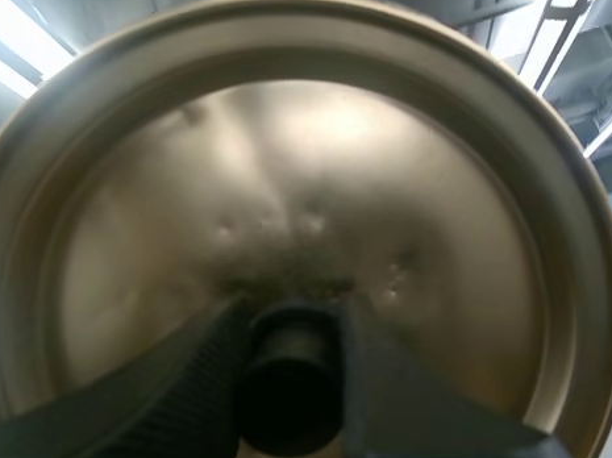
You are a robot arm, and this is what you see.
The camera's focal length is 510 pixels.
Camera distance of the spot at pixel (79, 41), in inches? 76.7 inches
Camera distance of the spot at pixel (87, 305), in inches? 5.7 inches
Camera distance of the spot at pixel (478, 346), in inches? 5.5 inches
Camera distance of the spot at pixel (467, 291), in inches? 5.4 inches
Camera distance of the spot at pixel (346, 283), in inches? 5.5 inches
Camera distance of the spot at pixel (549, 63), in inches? 84.6 inches
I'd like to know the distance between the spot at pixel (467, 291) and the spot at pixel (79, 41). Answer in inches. 84.3 inches
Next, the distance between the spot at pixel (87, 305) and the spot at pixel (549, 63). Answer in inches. 95.6 inches
